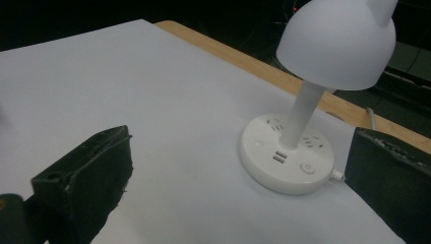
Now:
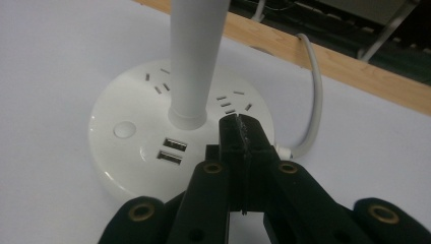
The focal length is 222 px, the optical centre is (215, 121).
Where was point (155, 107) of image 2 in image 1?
[271, 136]
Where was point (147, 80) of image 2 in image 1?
[268, 123]
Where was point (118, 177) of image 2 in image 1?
[256, 161]
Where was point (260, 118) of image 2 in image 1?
[326, 153]
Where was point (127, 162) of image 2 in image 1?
[259, 156]
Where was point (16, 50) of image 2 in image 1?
[199, 97]
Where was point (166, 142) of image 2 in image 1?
[277, 153]
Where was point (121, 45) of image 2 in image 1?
[248, 101]
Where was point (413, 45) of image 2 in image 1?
out of view
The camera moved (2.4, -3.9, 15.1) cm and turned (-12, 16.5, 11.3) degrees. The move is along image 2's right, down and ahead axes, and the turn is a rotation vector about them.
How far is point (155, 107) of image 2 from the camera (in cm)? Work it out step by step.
Same point in image 1: (271, 136)
Lens distortion: small
With the camera's turn undone = (271, 136) rotated by (12, -16.5, -11.3) degrees = (204, 85)
Parallax in x = 204 - 155 = 49 px
Pixels from centre = 204 - 215 = -11 px
Depth = (focal length * move right - pixels from centre * move ahead) / parallax = (222 * 2.4 - (-11) * 15.1) / 49 = (532.8 - (-166.1)) / 49 = 698.9 / 49 = 14.3 cm
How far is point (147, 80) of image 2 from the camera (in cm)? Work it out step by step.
Same point in image 1: (268, 123)
Lens distortion: small
With the camera's turn undone = (268, 123) rotated by (12, -16.5, -11.3) degrees = (198, 72)
Parallax in x = 198 - 147 = 51 px
Pixels from centre = 198 - 215 = -17 px
Depth = (focal length * move right - pixels from centre * move ahead) / parallax = (222 * 2.4 - (-17) * 15.1) / 51 = (532.8 - (-256.7)) / 51 = 789.5 / 51 = 15.5 cm
